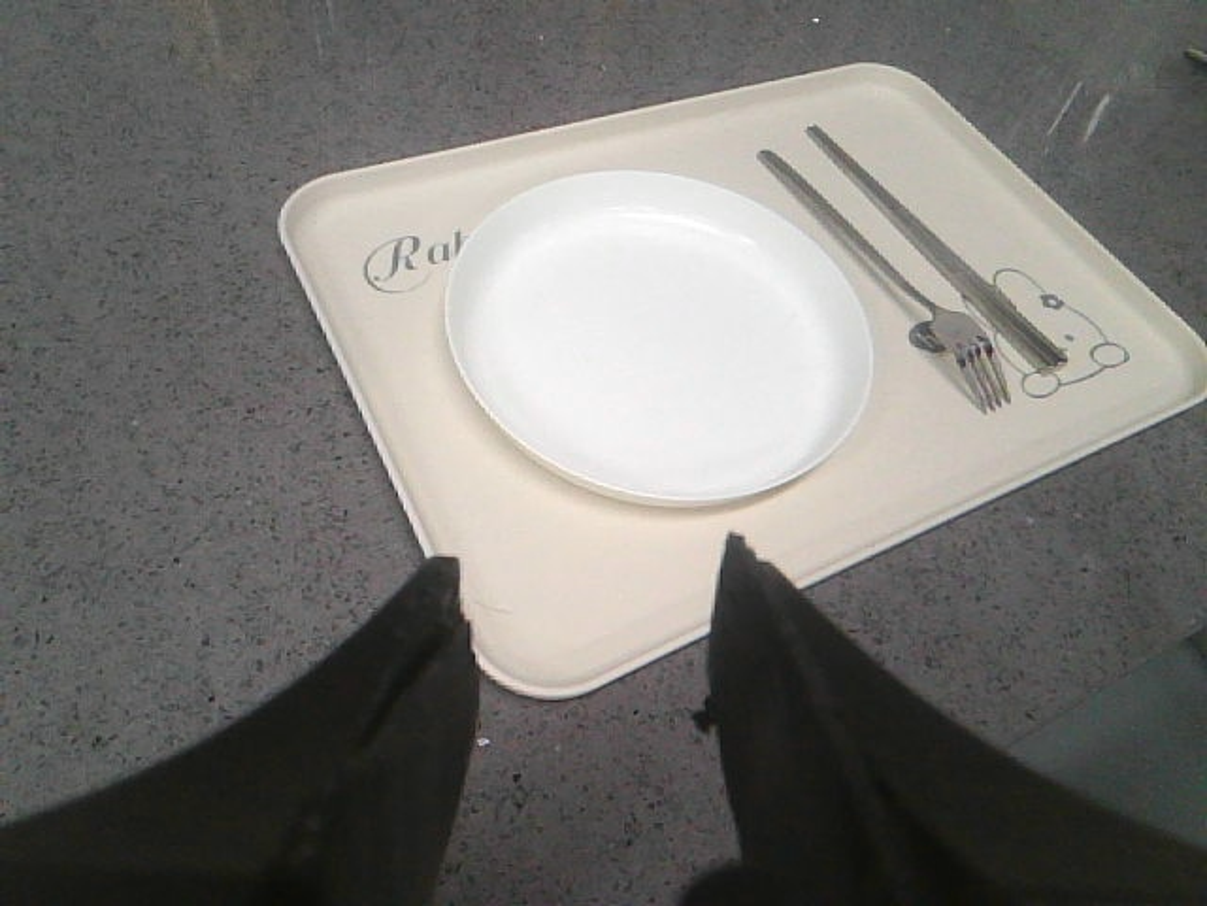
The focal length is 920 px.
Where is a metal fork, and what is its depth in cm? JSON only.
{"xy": [953, 331], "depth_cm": 42.8}
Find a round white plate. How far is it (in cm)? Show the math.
Pixel: (661, 338)
Edge pixels: (454, 270), (862, 406)
Span in pixels = √((862 − 454)² + (406 − 270)²) = 430 px
True span ≈ 18.1 cm
Depth = focal length × true span ÷ span in pixels = 920 × 18.1 ÷ 430 = 38.7 cm
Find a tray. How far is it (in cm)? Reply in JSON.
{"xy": [589, 584], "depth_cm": 33.5}
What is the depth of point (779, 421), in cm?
38.5
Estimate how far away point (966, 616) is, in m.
0.35
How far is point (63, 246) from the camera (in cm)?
39.6
